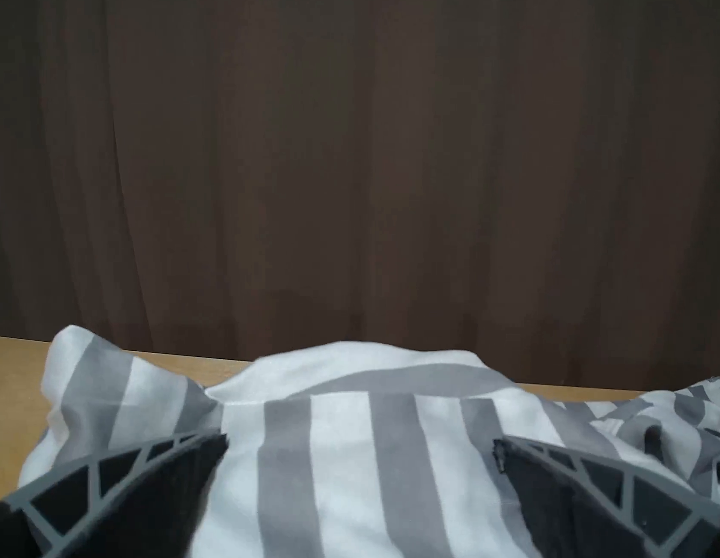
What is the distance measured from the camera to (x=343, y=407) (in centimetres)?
12.3

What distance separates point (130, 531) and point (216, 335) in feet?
2.813

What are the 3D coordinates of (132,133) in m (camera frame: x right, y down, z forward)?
(-0.411, -0.268, 0.733)

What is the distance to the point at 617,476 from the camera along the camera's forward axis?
7.2 cm

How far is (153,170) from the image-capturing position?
754 mm

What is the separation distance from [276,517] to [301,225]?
2.278 ft

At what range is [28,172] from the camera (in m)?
0.773

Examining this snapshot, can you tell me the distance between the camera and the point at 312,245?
2.543 ft

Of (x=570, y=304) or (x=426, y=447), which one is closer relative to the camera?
(x=426, y=447)

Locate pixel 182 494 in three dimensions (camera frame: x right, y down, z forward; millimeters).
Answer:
(-38, 46, 82)

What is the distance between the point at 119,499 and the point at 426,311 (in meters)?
0.751

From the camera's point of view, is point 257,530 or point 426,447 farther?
point 426,447

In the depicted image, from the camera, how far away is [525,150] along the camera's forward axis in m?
0.659

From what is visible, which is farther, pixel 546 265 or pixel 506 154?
pixel 546 265

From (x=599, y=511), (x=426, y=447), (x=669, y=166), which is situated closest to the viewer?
(x=599, y=511)

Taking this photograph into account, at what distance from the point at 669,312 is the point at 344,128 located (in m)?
0.679

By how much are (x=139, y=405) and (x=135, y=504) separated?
56mm

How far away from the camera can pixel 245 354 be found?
889 millimetres

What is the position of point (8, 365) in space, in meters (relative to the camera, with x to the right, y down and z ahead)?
(-0.220, 0.050, 0.229)

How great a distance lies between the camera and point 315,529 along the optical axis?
90 millimetres

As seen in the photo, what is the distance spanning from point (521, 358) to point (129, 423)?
80.2cm

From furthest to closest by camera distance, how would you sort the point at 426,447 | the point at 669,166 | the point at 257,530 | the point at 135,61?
the point at 135,61, the point at 669,166, the point at 426,447, the point at 257,530

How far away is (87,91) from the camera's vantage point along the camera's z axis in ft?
2.327
